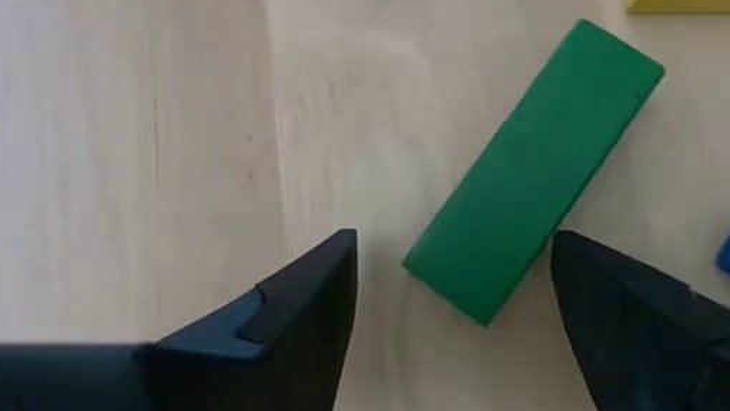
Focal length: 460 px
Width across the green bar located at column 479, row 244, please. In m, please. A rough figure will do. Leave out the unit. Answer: 0.02
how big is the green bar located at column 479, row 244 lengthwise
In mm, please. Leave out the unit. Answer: 73
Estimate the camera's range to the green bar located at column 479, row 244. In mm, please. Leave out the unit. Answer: 106
